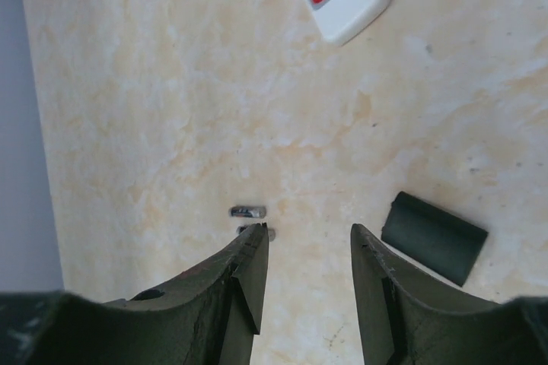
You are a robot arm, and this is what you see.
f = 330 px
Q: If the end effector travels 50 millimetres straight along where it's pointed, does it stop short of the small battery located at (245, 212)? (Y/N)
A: Y
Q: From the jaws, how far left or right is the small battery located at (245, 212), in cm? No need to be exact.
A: Left: 6 centimetres
